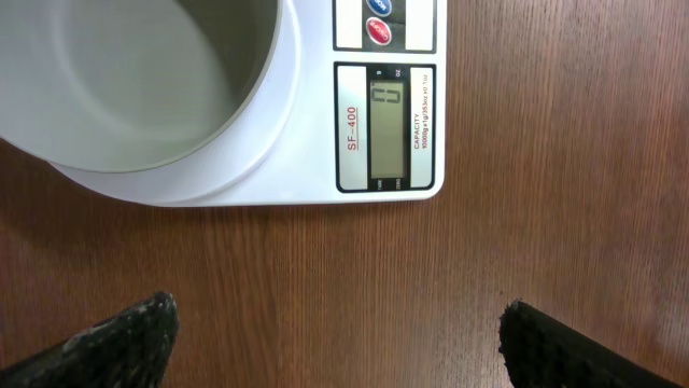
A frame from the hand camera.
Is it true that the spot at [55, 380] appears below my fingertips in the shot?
Yes.
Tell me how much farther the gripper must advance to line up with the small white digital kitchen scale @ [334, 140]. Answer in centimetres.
About 10.9 cm.
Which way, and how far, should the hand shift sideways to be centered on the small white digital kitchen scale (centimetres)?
Close to 0.6 cm left.
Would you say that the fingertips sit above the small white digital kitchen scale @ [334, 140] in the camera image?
No.
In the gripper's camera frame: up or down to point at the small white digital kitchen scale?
Head up to aim at the small white digital kitchen scale.
